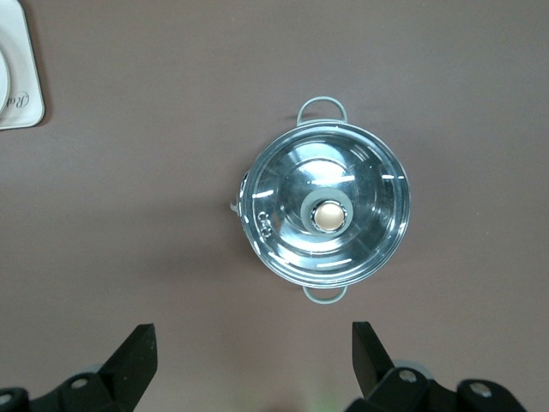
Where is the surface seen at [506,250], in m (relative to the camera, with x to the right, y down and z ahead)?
(0.424, 0.079, 0.606)

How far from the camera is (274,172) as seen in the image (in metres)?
0.550

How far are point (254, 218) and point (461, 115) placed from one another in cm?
39.8

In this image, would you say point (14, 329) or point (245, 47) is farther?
point (14, 329)

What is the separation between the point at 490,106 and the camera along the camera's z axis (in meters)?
0.565

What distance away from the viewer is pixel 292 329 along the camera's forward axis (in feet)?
2.135

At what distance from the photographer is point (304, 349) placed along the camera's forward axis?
0.656 meters

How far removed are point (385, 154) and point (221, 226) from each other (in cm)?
31.6

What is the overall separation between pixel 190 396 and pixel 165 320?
0.175 m

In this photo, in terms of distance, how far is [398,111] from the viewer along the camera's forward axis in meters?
0.573

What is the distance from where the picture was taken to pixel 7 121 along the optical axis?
60.0 centimetres

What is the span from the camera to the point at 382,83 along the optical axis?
22.28 inches

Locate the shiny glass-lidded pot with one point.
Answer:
[326, 215]

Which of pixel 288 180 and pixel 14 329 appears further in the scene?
pixel 14 329

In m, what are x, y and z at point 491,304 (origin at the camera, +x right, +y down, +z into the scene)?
(0.409, 0.184, 0.625)

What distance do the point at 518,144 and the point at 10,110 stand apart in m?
0.907

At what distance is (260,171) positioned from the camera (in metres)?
0.542
